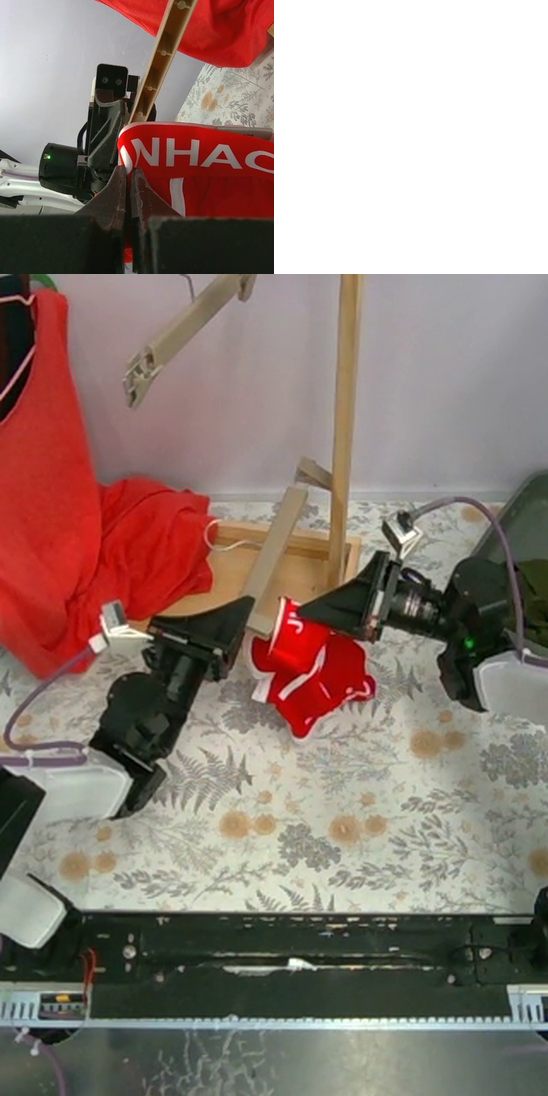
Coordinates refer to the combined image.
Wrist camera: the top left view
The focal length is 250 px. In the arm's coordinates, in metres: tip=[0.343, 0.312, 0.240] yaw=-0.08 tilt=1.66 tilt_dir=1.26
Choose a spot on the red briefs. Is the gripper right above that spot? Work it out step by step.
Red briefs: at (252, 189)
Going straight down, the gripper lands at: (181, 183)
Gap right in the picture ≈ 0.012 m
Gap up in the picture ≈ 0.002 m
Picture right, in the arm's axes = (cos(yaw), sin(yaw)) = (cos(-0.08), sin(-0.08)) = (0.997, -0.080)
Picture up, in the arm's axes = (-sin(yaw), cos(yaw)) = (0.080, 0.997)
Move = gap right · picture right + gap up · picture up = 0.012 · (0.997, -0.080) + 0.002 · (0.080, 0.997) = (0.012, 0.001) m
Goal = tip + move = (0.343, 0.312) + (0.012, 0.001) = (0.355, 0.313) m
Distance to move = √(0.012² + 0.001²) = 0.012 m
Lined up (within 0.02 m)? 0.012 < 0.02, so yes
